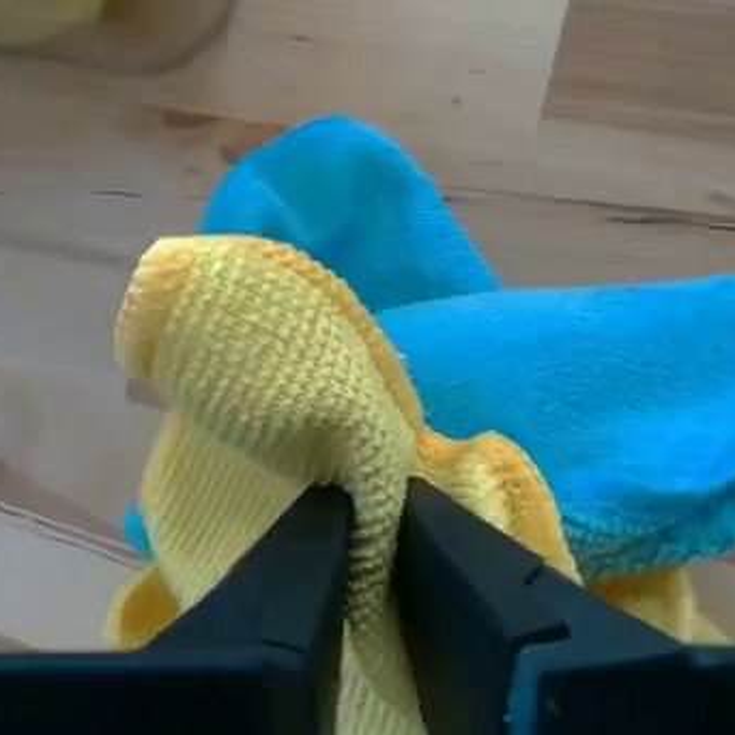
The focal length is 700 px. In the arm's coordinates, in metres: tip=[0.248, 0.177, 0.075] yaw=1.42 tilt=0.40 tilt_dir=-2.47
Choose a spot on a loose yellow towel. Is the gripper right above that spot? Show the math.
Loose yellow towel: pixel (256, 387)
Spot straight below the gripper: (442, 429)
Gap right in the picture ≈ -0.016 m
Gap up in the picture ≈ 0.019 m
Picture right, in the arm's axes = (cos(yaw), sin(yaw)) = (cos(1.42), sin(1.42)) = (0.150, 0.989)
Picture up, in the arm's axes = (-sin(yaw), cos(yaw)) = (-0.989, 0.150)
Move = gap right * picture right + gap up * picture up = -0.016 * (0.150, 0.989) + 0.019 * (-0.989, 0.150) = (-0.021, -0.013) m
New position = tip + move = (0.248, 0.177) + (-0.021, -0.013) = (0.227, 0.164) m
Length of the move = sqrt((-0.021)^2 + (-0.013)^2) = 0.025 m
Lined up (within 0.02 m)? 0.025 >= 0.02, so no
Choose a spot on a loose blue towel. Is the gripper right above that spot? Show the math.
Loose blue towel: pixel (641, 409)
Spot straight below the gripper: (442, 429)
Gap right in the picture ≈ 0.047 m
Gap up in the picture ≈ 0.009 m
Picture right, in the arm's axes = (cos(yaw), sin(yaw)) = (cos(1.42), sin(1.42)) = (0.150, 0.989)
Picture up, in the arm's axes = (-sin(yaw), cos(yaw)) = (-0.989, 0.150)
Move = gap right * picture right + gap up * picture up = 0.047 * (0.150, 0.989) + 0.009 * (-0.989, 0.150) = (-0.002, 0.048) m
New position = tip + move = (0.248, 0.177) + (-0.002, 0.048) = (0.246, 0.225) m
Length of the move = sqrt((-0.002)^2 + 0.048^2) = 0.048 m
Lined up (within 0.02 m)? 0.048 >= 0.02, so no
